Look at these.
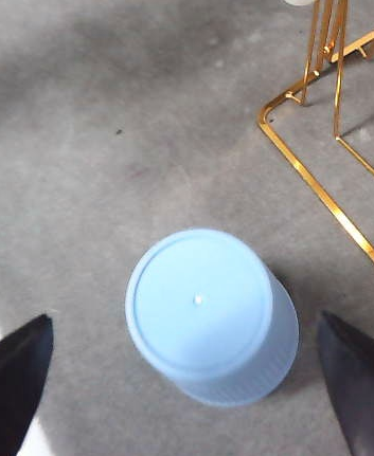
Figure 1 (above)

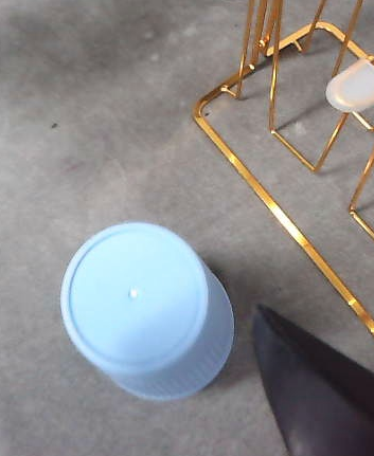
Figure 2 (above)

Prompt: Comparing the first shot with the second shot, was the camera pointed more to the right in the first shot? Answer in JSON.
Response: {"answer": "no"}

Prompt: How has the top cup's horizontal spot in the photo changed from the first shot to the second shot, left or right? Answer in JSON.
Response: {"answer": "left"}

